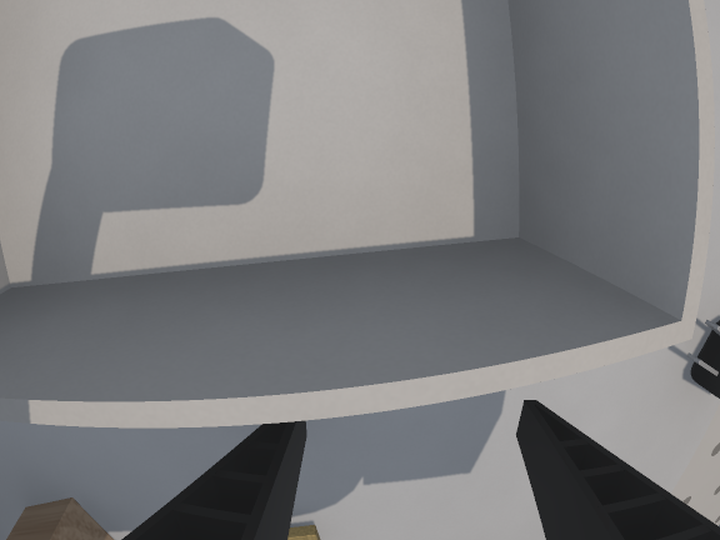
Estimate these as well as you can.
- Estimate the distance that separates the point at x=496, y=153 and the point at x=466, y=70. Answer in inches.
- 0.8 in
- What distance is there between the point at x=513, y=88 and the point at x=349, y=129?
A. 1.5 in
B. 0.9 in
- A
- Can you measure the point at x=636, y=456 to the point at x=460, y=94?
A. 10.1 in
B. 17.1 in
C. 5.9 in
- C
